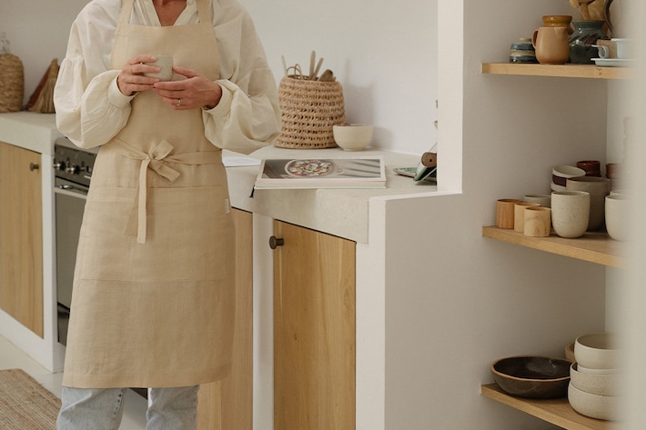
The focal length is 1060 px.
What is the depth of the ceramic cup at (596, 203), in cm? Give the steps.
Edges: (588, 176), (588, 231)
True size ≈ 12.4 cm
Apparent size = 231 - 176 = 55 px
Distance from the camera = focal length * true size / apparent size = 1060 * 12.4 / 55 = 239.0 cm
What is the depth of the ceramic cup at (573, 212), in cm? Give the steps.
Edges: (570, 191), (570, 238)
True size ≈ 10.2 cm
Apparent size = 238 - 191 = 47 px
Distance from the camera = focal length * true size / apparent size = 1060 * 10.2 / 47 = 230.0 cm
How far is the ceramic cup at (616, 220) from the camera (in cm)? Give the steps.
Edges: (615, 192), (615, 240)
True size ≈ 10.1 cm
Apparent size = 240 - 192 = 48 px
Distance from the camera = focal length * true size / apparent size = 1060 * 10.1 / 48 = 223.0 cm
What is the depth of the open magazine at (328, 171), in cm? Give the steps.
Edges: (258, 172), (385, 169)
True size ≈ 31.9 cm
Apparent size = sqrt((385 - 258)^2 + (172 - 169)^2) = 127 px
Distance from the camera = focal length * true size / apparent size = 1060 * 31.9 / 127 = 266.3 cm
